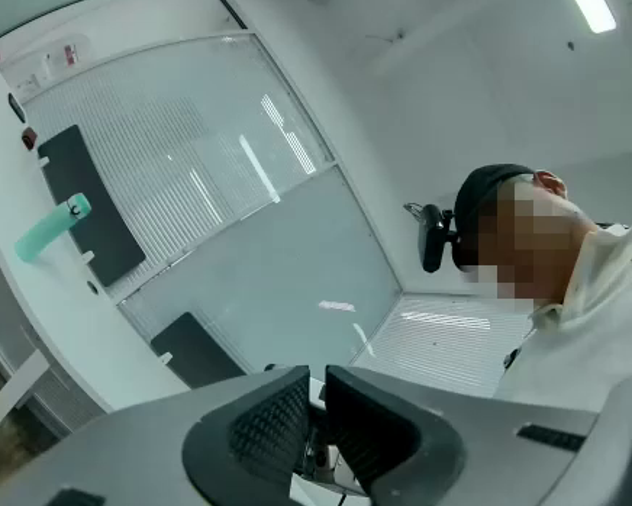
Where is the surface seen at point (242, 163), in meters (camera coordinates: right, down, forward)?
(-0.424, -0.524, 1.195)

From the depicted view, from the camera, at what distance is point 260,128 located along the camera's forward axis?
50.13 inches

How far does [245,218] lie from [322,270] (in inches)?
23.04

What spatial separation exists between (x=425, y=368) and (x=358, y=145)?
1735mm

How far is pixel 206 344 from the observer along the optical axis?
0.96 metres

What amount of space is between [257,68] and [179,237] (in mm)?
1308

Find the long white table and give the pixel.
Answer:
[2, 273]

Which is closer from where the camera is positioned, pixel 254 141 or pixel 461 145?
pixel 254 141

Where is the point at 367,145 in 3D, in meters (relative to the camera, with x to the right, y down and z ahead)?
(0.447, -0.944, 1.794)

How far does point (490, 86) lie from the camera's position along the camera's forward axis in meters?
1.06

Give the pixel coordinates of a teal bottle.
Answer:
(51, 232)

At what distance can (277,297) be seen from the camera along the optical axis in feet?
4.05

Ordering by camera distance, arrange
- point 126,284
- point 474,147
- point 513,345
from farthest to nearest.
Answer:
point 474,147
point 513,345
point 126,284

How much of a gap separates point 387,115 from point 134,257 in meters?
2.18

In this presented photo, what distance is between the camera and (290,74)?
139.7 cm

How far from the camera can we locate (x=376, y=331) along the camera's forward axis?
164.5 centimetres

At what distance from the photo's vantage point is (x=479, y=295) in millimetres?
1384

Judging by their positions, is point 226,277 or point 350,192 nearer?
point 226,277

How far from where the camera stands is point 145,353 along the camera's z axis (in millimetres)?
793
